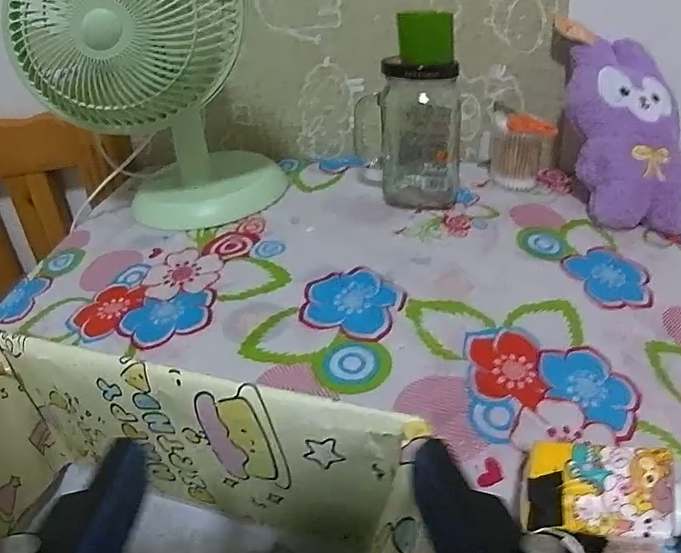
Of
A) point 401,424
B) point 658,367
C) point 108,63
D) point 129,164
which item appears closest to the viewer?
point 401,424

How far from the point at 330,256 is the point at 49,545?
0.349m

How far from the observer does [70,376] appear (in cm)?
17.3

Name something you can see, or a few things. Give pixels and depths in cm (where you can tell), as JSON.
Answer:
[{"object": "purple plush rabbit", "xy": [633, 131], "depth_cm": 41.1}, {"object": "colourful packet", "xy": [604, 486], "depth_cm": 18.6}, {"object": "green fan", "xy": [121, 36], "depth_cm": 31.9}, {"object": "glass jar", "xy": [419, 131]}]

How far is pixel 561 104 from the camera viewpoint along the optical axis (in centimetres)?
52.0

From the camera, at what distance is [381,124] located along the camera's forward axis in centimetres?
43.8

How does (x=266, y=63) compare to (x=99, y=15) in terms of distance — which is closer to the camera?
(x=99, y=15)

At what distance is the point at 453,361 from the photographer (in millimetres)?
299

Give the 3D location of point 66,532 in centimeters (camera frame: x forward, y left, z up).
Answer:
(6.9, 4.7, -4.5)

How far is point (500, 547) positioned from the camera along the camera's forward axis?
7.5 cm

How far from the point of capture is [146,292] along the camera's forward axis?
37.7cm

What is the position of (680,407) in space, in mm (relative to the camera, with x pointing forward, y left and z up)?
(252, -218, -75)

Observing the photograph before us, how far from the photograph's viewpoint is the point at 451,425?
258mm

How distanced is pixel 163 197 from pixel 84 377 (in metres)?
0.343

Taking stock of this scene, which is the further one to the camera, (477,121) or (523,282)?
(477,121)

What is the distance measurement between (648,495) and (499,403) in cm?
10.8

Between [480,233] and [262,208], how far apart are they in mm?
212

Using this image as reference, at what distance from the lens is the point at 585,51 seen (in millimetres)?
448
